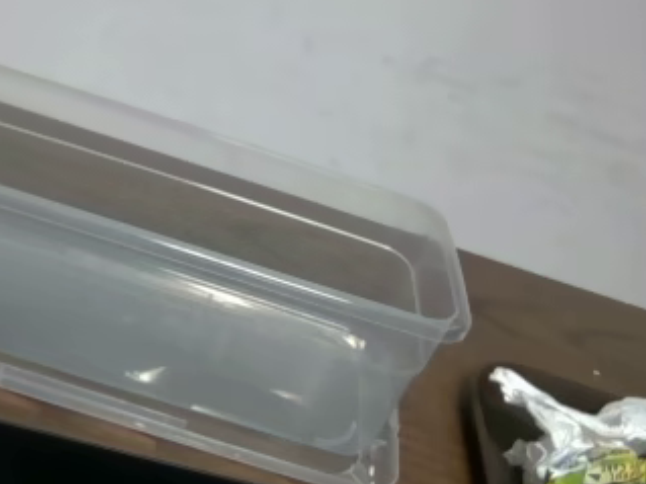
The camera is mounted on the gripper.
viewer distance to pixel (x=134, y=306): 30 cm
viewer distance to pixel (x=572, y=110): 59 cm
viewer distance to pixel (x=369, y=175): 62 cm
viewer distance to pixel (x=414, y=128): 60 cm
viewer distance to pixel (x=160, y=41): 56 cm
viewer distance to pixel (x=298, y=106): 59 cm
